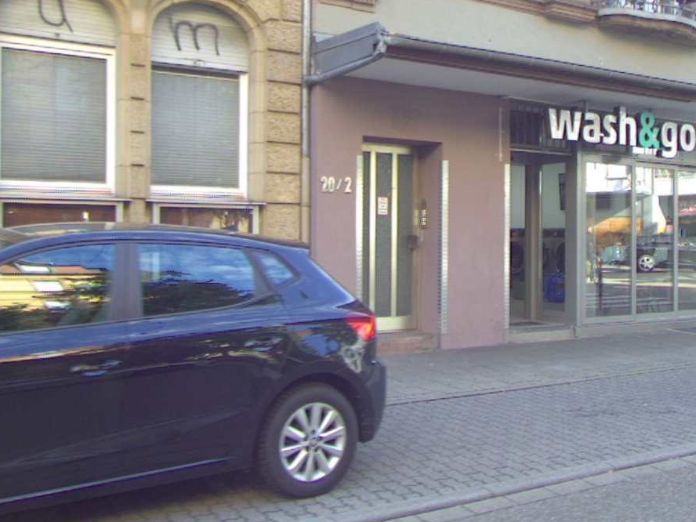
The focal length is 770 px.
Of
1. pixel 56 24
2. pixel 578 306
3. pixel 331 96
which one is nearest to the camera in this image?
pixel 56 24

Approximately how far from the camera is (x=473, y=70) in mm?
8323

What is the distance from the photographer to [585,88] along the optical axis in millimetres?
9369

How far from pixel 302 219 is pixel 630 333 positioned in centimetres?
489

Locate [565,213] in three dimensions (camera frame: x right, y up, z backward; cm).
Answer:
(293, 62, -1036)

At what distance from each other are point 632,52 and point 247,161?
618 cm

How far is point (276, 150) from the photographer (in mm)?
8161

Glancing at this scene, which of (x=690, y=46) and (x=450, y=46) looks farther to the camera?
(x=690, y=46)

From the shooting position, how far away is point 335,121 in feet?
27.4

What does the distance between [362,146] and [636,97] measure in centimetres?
377

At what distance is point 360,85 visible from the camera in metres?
8.59

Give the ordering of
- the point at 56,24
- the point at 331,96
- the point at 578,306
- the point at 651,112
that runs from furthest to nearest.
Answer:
the point at 651,112, the point at 578,306, the point at 331,96, the point at 56,24

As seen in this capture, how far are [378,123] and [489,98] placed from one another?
167cm

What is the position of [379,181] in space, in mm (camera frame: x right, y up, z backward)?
(420, 1001, -10015)

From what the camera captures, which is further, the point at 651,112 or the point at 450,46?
the point at 651,112

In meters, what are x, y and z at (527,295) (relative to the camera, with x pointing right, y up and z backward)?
(2.53, -0.47, -10.95)

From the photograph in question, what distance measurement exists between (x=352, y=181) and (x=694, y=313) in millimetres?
6243

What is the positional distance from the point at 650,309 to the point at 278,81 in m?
6.47

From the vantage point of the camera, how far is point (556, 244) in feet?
41.2

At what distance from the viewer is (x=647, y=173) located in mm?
13655

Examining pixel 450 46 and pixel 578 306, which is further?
pixel 578 306

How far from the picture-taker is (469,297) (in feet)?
30.9

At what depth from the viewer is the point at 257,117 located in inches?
321
